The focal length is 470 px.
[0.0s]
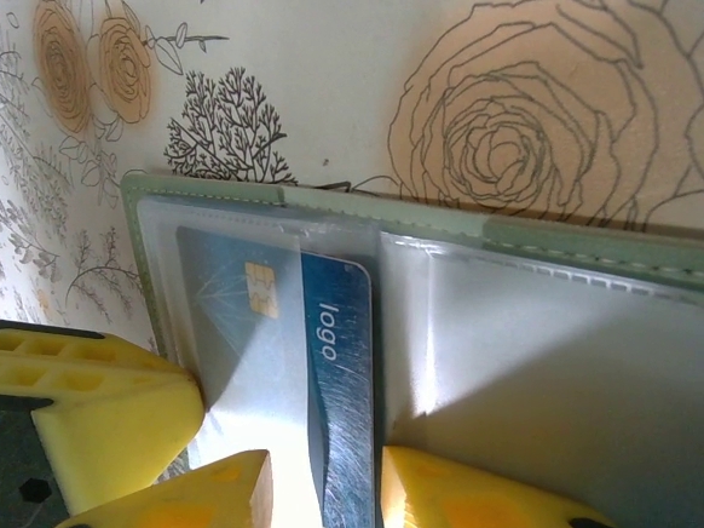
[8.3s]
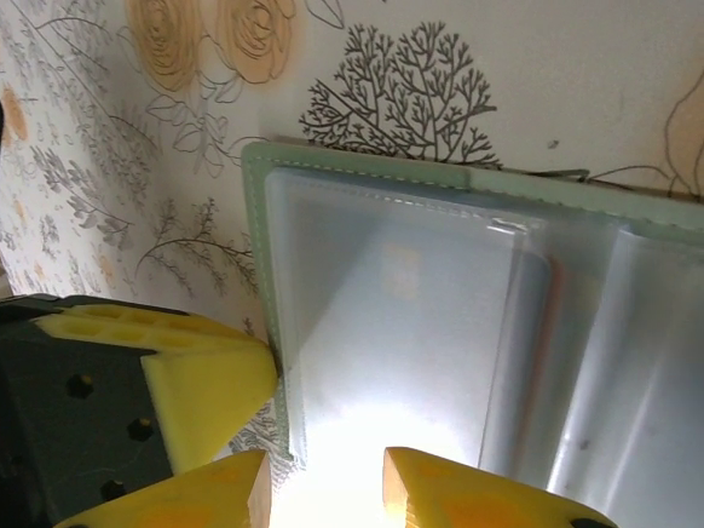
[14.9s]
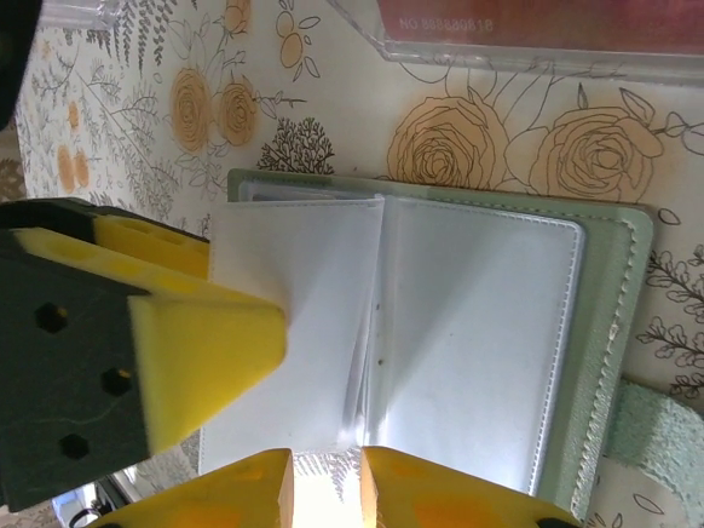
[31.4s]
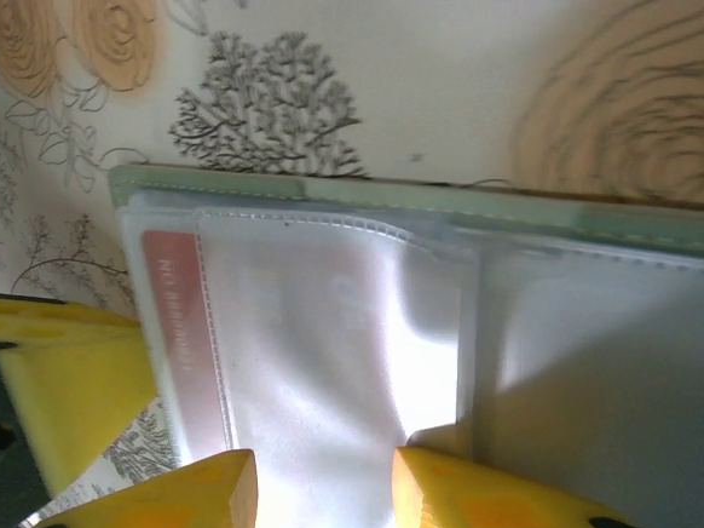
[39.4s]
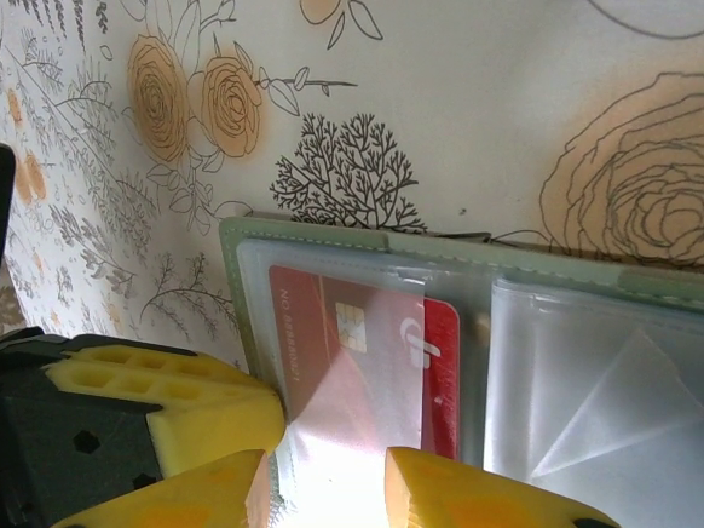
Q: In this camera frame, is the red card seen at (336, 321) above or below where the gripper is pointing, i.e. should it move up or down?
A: I'd say up.
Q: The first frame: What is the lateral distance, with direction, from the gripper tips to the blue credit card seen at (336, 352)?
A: 0.2cm right, more or less.
